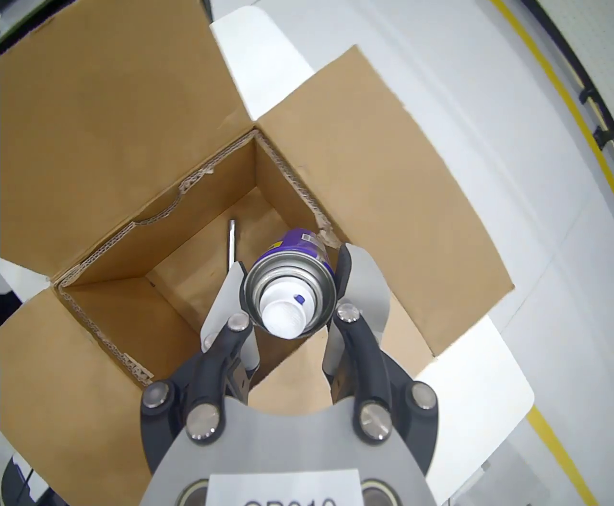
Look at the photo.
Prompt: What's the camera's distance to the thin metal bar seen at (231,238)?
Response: 348 mm

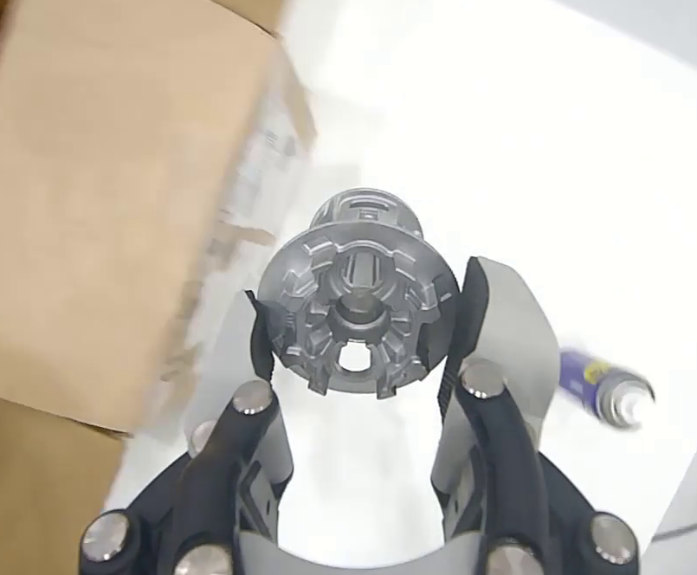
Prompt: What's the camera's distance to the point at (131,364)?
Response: 229 mm

